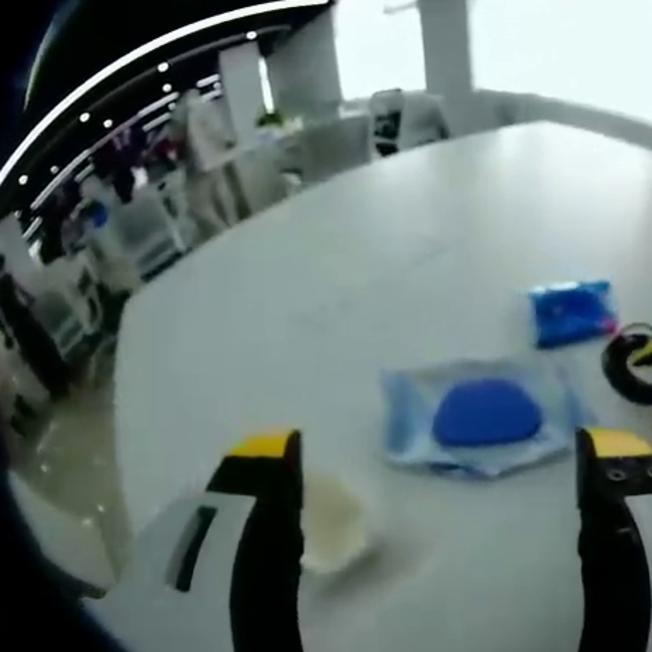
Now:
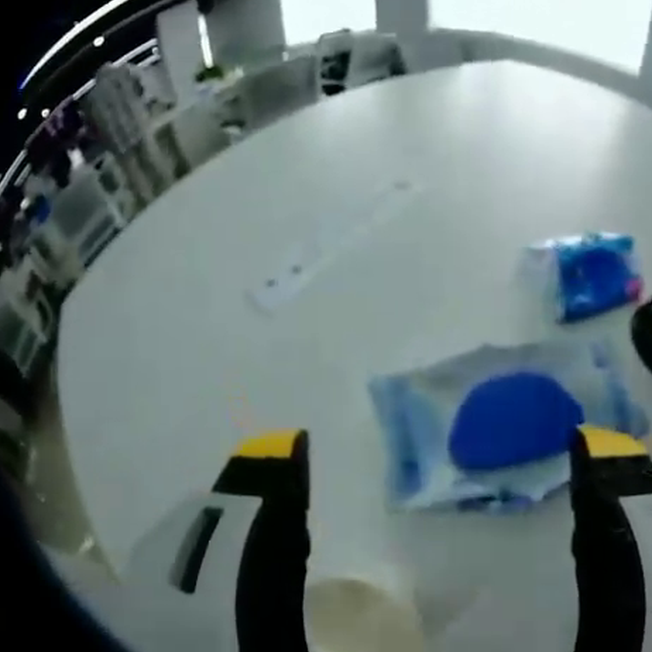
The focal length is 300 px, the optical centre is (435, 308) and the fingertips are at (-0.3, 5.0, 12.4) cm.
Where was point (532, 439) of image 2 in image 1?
[499, 427]
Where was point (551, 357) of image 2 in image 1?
[520, 370]
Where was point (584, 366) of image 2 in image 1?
[547, 378]
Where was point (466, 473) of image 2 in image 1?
[442, 446]
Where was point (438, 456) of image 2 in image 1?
[423, 432]
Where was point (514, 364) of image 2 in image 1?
[489, 373]
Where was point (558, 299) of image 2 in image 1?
[533, 329]
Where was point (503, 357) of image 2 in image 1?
[481, 367]
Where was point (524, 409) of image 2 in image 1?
[492, 405]
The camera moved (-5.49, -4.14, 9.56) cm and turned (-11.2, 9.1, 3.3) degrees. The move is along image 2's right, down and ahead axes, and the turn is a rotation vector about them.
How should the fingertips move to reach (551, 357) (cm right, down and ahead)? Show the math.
In image 1: (520, 370)
Lens distortion: small
Without the rotation = (520, 370) rotated by (11.2, -9.1, -3.3) degrees = (471, 306)
Parallax in x = 471 − 551 = -80 px
Pixels from centre = 471 − 435 = 36 px
Depth = (focal length × move right − pixels from centre × move ahead) / parallax = (300 × (-5.49) − 36 × 9.56) / (-80) = (-1647 − 344.16) / (-80) = -1991.16 / (-80) = 24.9 cm
Right of the camera ≈ 10.2 cm
Down from the camera ≈ 4.4 cm
Offset = (right, down, depth) − fingertips = (10.2, 4.4, 24.9) − (-0.3, 5.0, 12.4) = (10.5, -0.6, 12.5) cm
Between the fingers? no
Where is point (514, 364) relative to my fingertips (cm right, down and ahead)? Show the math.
In image 1: (489, 373)
Lens distortion: small
Without the rotation = (489, 373) rotated by (11.2, -9.1, -3.3) degrees = (442, 311)
Parallax in x = 442 − 514 = -72 px
Pixels from centre = 442 − 435 = 7 px
Depth = (focal length × move right − pixels from centre × move ahead) / parallax = (300 × (-5.49) − 7 × 9.56) / (-72) = (-1647 − 66.92) / (-72) = -1713.92 / (-72) = 23.8 cm
Right of the camera ≈ 6.5 cm
Down from the camera ≈ 4.6 cm
Offset = (right, down, depth) − fingertips = (6.5, 4.6, 23.8) − (-0.3, 5.0, 12.4) = (6.8, -0.4, 11.4) cm
Between the fingers? no
